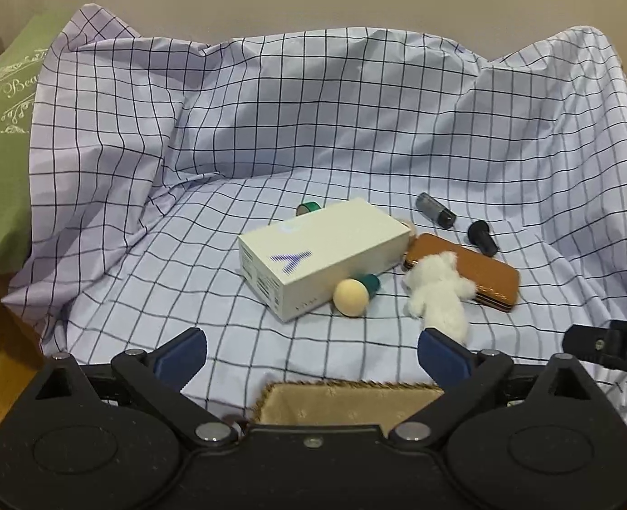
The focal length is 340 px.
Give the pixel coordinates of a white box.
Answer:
(320, 256)

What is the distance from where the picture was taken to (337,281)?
34.8 cm

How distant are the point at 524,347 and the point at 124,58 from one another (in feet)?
2.379

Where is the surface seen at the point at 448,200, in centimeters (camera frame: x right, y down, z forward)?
(23.1, -9.4, 54.6)

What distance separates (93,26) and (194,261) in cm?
49.0

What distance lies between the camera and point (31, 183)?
0.276m

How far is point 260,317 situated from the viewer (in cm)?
33.1

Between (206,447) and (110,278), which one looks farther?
(110,278)

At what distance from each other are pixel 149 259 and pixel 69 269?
0.357 ft

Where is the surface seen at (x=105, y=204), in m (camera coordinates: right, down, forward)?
(-0.288, -0.069, 0.403)

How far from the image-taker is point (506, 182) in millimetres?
513

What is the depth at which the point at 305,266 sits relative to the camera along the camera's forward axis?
32.3 cm

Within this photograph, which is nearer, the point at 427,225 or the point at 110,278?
the point at 110,278

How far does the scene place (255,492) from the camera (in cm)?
4.5

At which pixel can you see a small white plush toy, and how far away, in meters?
[439, 295], 0.328 meters

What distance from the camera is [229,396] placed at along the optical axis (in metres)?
0.274

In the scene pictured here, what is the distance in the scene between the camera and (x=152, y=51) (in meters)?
0.456

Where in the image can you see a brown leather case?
(470,273)

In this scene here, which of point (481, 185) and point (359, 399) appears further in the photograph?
point (481, 185)

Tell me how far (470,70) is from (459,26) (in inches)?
3.93
